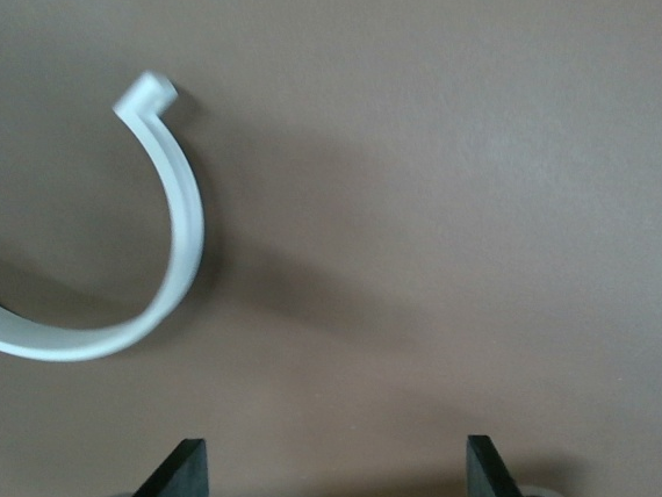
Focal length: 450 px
[INFO] the curved strip approach depth from the jaw tips: 92 millimeters
[INFO] horizontal and vertical end effector correction for the curved strip: 188 millimeters left, 21 millimeters up
